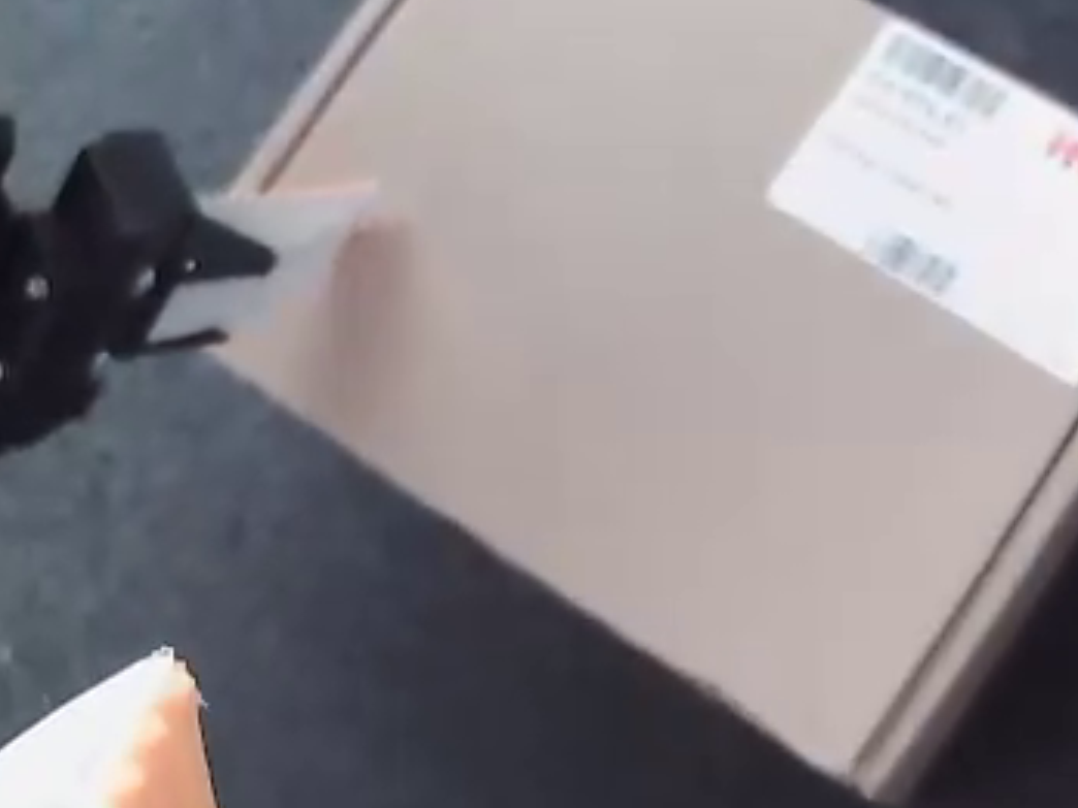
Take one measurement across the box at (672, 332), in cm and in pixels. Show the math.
Real size ≈ 12.7 cm
Opposite edges: (528, 570), (873, 4)
Apparent size = √((873 - 528)² + (570 - 4)²) = 663 px
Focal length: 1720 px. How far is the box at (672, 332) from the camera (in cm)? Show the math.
Depth = focal length × real size / apparent size = 1720 × 12.7 / 663 = 32.9 cm
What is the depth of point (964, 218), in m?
0.306
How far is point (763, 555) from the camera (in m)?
0.294
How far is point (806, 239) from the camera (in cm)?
30.9
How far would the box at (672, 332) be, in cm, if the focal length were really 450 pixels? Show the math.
Depth = focal length × real size / apparent size = 450 × 12.7 / 663 = 8.6 cm
